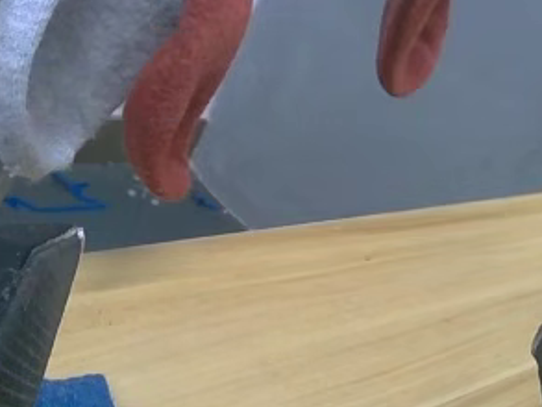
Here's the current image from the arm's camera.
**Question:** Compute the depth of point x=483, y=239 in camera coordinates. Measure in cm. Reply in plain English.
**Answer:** The distance between the lens and point x=483, y=239 is 39.3 cm.

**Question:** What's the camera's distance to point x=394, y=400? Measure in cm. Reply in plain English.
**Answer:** Measured from the camera, point x=394, y=400 is 28.9 cm away.

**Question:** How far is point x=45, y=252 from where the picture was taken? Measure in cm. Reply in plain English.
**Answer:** In this image, the depth of point x=45, y=252 is roughly 8.4 cm.

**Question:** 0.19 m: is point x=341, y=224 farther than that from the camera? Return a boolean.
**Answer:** true

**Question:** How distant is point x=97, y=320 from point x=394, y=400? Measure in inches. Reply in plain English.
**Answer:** From point x=394, y=400 to point x=97, y=320 it is 4.8 in.

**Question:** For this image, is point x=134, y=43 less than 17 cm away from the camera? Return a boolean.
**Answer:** false

